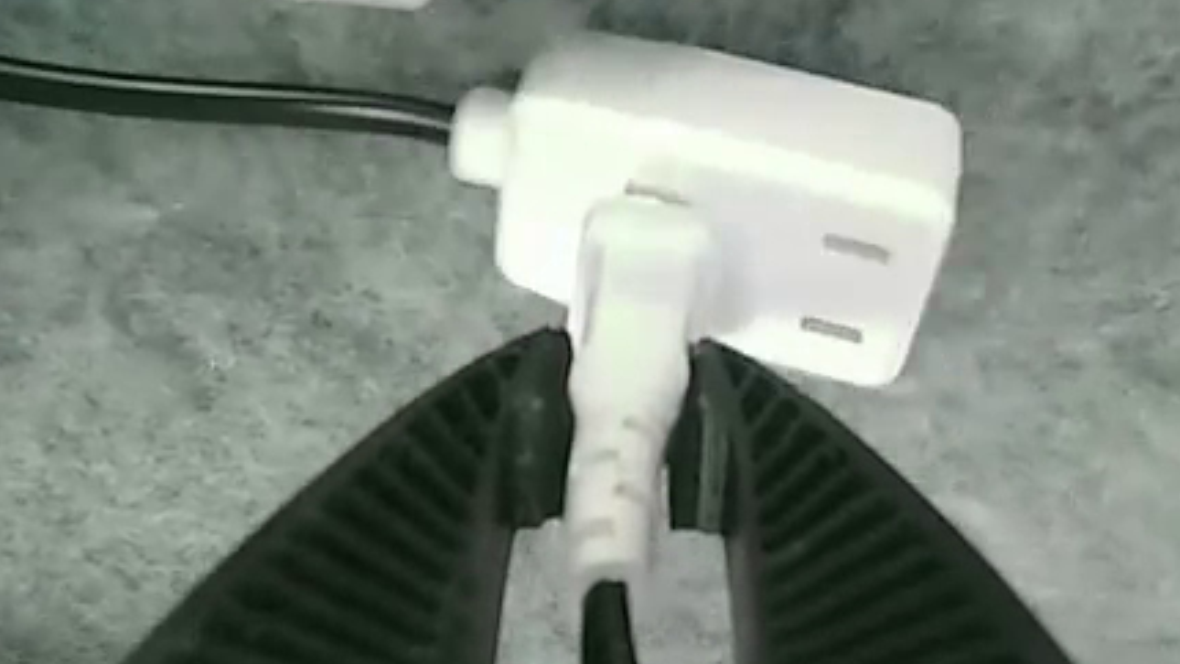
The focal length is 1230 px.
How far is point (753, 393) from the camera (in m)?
0.122
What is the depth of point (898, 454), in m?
0.181
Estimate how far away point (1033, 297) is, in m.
0.162
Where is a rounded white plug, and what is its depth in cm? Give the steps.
Pixel: (629, 275)
Endpoints: (570, 387), (681, 406)
Span in the image = √((681 - 570)² + (406 - 387)²) = 113 px
Physical span ≈ 1.1 cm
Distance = focal length · physical span / span in the image = 1230 · 1.1 / 113 = 12.0 cm
